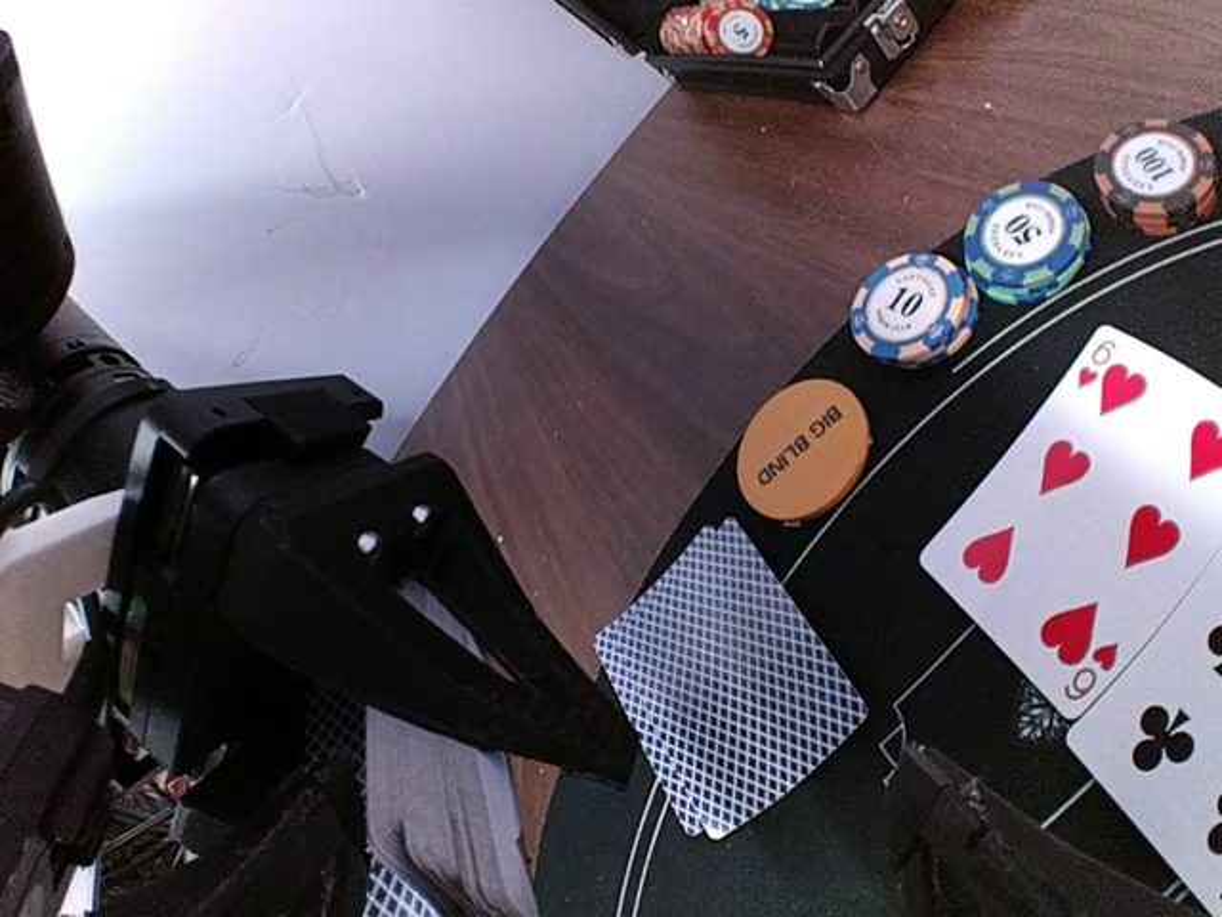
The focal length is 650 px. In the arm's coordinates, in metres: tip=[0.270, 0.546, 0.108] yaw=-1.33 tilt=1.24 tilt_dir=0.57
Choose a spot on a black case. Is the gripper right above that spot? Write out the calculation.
Black case: at (833, 56)
Where the gripper would land: (863, 819)
Error right in the picture: about 0.090 m (measured parallel to the ground, though from here the point appears left of the landing spot)
Error up in the picture: about 0.262 m
Picture right, in the arm's axes = (cos(yaw), sin(yaw)) = (cos(-1.33), sin(-1.33)) = (0.238, -0.971)
Picture up, in the arm's axes = (-sin(yaw), cos(yaw)) = (0.971, 0.238)
Move = error right * picture right + error up * picture up = 0.090 * (0.238, -0.971) + 0.262 * (0.971, 0.238) = (0.276, -0.025) m
Target = tip + move = (0.270, 0.546) + (0.276, -0.025) = (0.546, 0.521) m
Length of the move = sqrt(0.276^2 + (-0.025)^2) = 0.277 m
Lined up (within 0.02 m)? 0.277 >= 0.02, so no
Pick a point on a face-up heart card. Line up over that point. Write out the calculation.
Face-up heart card: at (1089, 533)
Where the gripper would land: (863, 819)
Error right in the picture: about 0.075 m
Error up in the picture: about 0.047 m
Picture right, in the arm's axes = (cos(yaw), sin(yaw)) = (cos(-1.33), sin(-1.33)) = (0.238, -0.971)
Picture up, in the arm's axes = (-sin(yaw), cos(yaw)) = (0.971, 0.238)
Move = error right * picture right + error up * picture up = 0.075 * (0.238, -0.971) + 0.047 * (0.971, 0.238) = (0.063, -0.062) m
Target = tip + move = (0.270, 0.546) + (0.063, -0.062) = (0.333, 0.484) m
Length of the move = sqrt(0.063^2 + (-0.062)^2) = 0.088 m
Already lined up (within 0.02 m)? 0.088 >= 0.02, so no
